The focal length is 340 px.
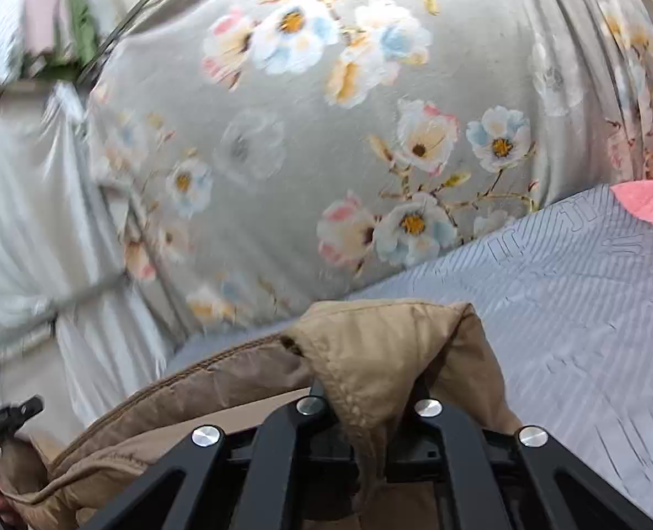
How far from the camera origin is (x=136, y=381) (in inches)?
36.36

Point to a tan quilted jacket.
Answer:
[388,350]

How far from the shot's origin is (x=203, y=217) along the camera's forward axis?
0.95 m

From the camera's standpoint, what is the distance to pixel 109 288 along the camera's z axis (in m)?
0.96

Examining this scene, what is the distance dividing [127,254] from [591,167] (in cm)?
139.0

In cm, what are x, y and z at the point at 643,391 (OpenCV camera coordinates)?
(34.8, 15.0, 23.7)

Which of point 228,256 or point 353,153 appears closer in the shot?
point 353,153

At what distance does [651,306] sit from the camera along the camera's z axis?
0.33 m

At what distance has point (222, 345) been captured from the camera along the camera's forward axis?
102.6 centimetres

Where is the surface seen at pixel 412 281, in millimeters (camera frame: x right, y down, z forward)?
(222, 43, 868)

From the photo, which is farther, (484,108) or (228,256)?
(228,256)

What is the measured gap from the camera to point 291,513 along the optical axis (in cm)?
5.3

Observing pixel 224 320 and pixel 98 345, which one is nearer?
pixel 98 345

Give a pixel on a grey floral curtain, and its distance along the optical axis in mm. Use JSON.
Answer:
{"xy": [371, 113], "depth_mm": 741}

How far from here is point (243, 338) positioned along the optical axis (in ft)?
3.42

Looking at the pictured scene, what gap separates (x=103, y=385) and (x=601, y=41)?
1.61 meters

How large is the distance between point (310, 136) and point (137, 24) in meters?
0.71

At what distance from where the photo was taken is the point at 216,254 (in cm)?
99.9

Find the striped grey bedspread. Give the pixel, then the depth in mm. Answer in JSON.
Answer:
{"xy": [647, 323], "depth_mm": 308}

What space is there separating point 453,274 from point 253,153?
589 millimetres
